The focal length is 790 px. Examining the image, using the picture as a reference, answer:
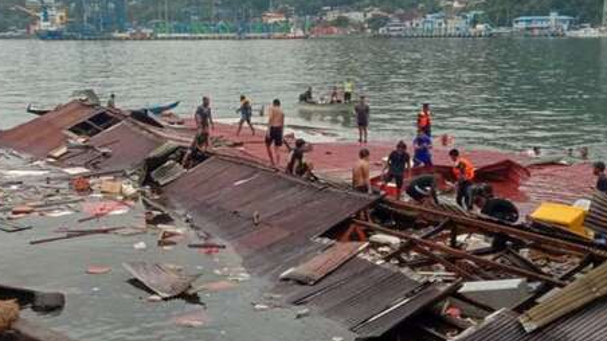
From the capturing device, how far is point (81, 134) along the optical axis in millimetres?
32498

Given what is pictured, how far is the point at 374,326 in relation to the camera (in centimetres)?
1215

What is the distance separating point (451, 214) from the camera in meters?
15.3

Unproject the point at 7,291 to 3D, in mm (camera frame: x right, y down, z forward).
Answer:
(-5147, 2113, 13306)

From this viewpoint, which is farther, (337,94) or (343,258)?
(337,94)

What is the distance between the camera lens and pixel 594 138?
44019mm

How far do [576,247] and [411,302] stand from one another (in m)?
2.82

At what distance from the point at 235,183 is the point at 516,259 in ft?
29.3

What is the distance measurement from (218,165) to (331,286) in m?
9.76

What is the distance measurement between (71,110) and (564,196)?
71.0ft

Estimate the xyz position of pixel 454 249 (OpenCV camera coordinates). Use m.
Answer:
(2.67, 1.40, 14.24)

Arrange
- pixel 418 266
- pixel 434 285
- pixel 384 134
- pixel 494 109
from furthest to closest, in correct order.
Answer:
pixel 494 109
pixel 384 134
pixel 418 266
pixel 434 285

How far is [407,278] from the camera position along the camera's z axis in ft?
42.2

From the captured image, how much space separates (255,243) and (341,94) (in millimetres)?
34902

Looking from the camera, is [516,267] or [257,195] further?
[257,195]

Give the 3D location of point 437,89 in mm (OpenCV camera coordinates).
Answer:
(12726, -7769, 77123)

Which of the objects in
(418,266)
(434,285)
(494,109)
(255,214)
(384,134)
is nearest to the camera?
(434,285)

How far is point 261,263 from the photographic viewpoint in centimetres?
1595

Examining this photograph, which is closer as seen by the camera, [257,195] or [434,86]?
[257,195]

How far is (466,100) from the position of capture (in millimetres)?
66972

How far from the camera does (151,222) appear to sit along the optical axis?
2020 cm

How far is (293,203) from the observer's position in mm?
17760

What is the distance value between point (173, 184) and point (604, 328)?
15.1 meters
